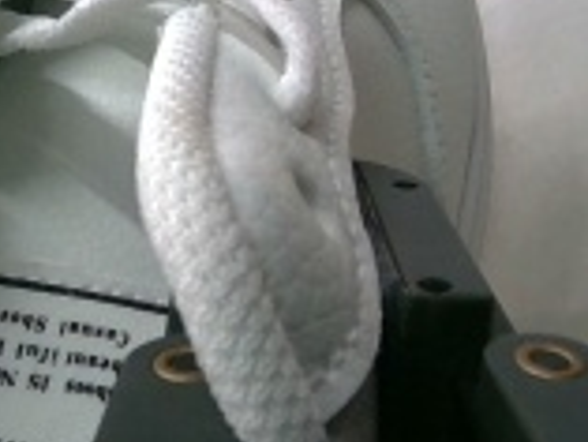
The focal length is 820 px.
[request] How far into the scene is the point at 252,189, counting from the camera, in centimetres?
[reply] Close to 7.8 cm.
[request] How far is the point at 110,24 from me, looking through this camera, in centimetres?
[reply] Its depth is about 12.1 cm.
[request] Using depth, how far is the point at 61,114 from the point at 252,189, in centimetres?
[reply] Looks like 5.6 cm.
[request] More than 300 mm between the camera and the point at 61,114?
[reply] No
